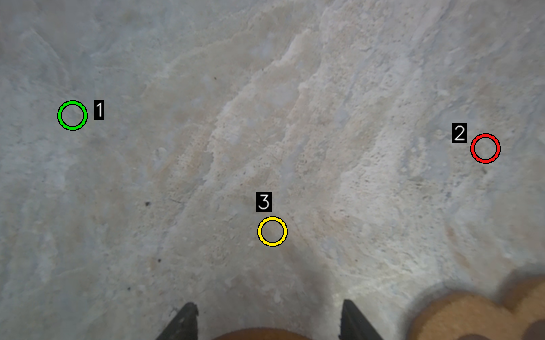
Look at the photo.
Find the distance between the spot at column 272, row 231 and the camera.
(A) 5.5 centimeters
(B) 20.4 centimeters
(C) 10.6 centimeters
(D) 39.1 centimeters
C
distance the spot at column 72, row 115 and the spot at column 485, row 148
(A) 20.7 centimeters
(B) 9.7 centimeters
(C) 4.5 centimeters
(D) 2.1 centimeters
A
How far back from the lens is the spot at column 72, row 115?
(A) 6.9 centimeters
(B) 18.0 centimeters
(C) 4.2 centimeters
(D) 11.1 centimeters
D
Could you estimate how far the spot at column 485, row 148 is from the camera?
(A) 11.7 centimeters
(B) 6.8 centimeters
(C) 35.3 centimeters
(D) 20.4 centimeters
A
